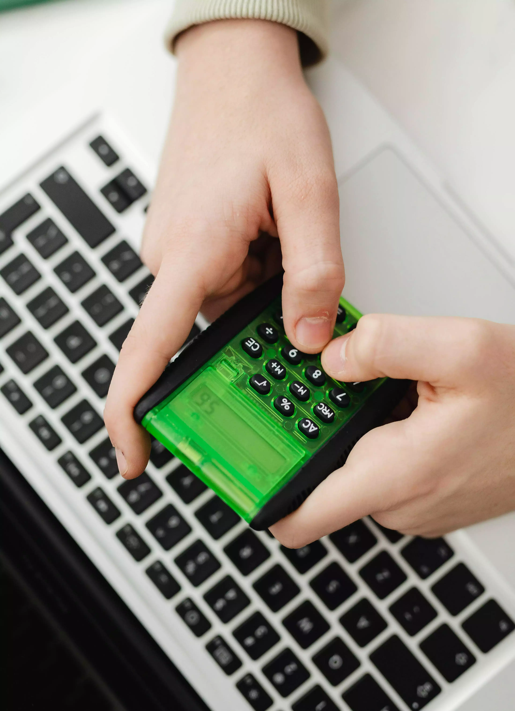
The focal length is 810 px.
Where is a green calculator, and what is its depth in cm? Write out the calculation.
Position in the image: (262, 409)
Opposite edges: (138, 402), (386, 415)
Size in pixels = sqrt((386 - 138)^2 + (415 - 402)^2) = 248 px
Physical size ≈ 9.6 cm
Distance from the camera = focal length * physical size / size in pixels = 810 * 9.6 / 248 = 31.4 cm
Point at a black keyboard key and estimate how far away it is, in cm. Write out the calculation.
Position in the image: (77, 207)
Opposite edges: (51, 175), (104, 239)
Size in pixels = sqrt((104 - 51)^2 + (239 - 175)^2) = 83 px
Physical size ≈ 3.6 cm
Distance from the camera = focal length * physical size / size in pixels = 810 * 3.6 / 83 = 35.1 cm
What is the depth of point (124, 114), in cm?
36.9
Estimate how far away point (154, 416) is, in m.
0.306
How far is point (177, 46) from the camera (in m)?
0.373
